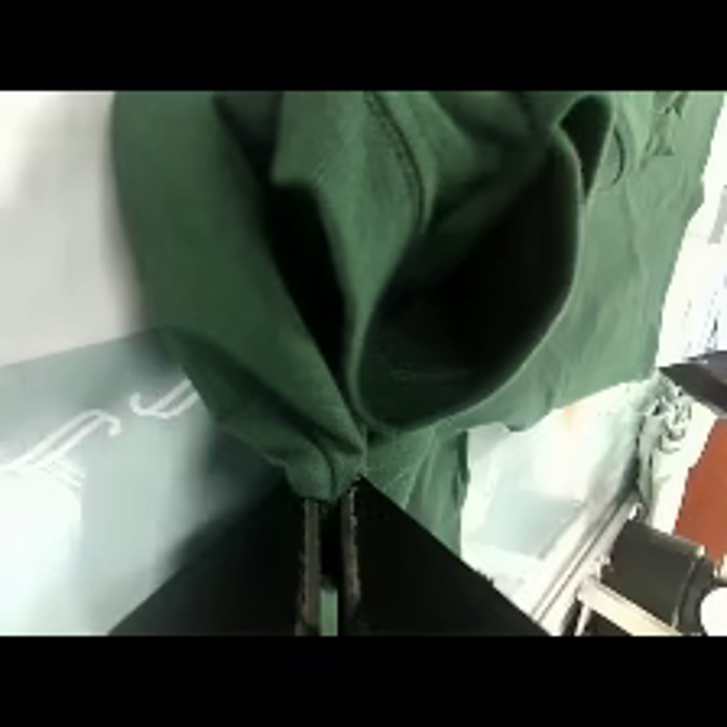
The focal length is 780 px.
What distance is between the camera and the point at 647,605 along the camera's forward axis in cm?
70.7

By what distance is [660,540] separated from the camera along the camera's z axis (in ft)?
2.413

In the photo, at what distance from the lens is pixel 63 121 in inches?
5.26

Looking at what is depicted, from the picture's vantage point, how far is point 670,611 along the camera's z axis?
694mm

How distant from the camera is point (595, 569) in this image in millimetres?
711

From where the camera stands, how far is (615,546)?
74.4 cm

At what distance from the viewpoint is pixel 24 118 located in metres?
0.128

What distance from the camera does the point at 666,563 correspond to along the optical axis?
718mm

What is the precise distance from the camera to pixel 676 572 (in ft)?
2.329
